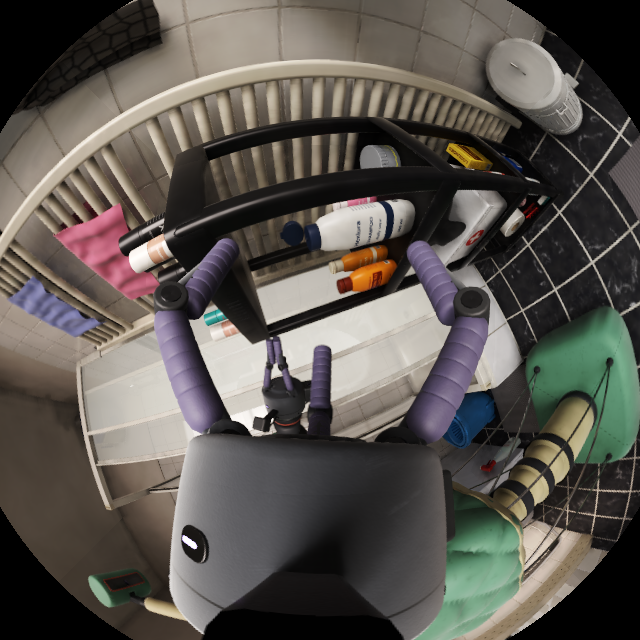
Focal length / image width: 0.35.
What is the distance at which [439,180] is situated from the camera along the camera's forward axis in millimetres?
204

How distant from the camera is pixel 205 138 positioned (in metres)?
0.239

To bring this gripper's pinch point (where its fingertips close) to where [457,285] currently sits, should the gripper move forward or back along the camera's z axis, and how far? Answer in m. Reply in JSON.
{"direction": "back", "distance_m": 0.056}

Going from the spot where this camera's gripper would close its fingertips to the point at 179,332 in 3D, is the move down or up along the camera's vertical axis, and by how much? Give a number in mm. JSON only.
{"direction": "down", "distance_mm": 22}

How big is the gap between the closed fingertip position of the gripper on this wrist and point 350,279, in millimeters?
322

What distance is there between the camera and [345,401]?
67.3 centimetres

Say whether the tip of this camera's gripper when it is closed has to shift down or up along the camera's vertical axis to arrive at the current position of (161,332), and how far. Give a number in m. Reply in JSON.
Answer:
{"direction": "down", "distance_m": 0.022}

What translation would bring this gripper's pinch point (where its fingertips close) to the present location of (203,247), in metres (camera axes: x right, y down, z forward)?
(-0.109, -0.049, 0.050)

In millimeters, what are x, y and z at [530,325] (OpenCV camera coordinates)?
(883, 23, 641)

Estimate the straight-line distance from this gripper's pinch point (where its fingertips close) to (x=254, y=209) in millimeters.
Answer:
104

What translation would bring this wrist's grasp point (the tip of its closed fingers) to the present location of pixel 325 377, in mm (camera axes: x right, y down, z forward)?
(2, 57, 18)

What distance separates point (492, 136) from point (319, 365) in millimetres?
814

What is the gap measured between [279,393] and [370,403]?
1145 mm

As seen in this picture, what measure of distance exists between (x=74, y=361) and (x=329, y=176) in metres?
1.396

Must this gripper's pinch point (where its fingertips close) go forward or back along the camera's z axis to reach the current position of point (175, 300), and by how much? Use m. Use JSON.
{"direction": "back", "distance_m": 0.062}

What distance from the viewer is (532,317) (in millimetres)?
623

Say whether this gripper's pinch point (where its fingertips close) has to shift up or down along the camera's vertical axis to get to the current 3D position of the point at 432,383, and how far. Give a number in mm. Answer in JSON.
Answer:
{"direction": "down", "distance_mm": 36}

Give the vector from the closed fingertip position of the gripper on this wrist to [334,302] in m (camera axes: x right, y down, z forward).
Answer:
(0.030, -0.020, 0.353)

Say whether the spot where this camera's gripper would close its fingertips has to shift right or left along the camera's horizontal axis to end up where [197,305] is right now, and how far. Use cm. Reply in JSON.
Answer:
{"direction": "left", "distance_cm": 4.7}

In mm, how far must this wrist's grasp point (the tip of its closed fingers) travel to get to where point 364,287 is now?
343
